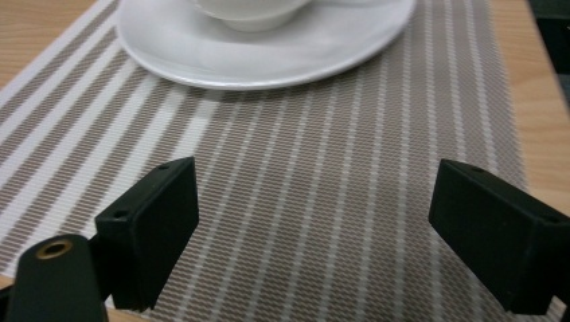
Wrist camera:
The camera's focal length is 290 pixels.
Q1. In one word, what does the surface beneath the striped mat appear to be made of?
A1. Wood

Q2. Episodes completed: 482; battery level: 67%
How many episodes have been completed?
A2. A total of 482 episodes have been completed.

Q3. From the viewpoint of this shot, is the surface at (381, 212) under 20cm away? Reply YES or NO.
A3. YES

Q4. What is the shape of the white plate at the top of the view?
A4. Round, with curved edges

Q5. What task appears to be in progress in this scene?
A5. Arranging or clearing tableware

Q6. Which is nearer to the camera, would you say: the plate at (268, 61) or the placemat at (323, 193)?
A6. The placemat sits closer.

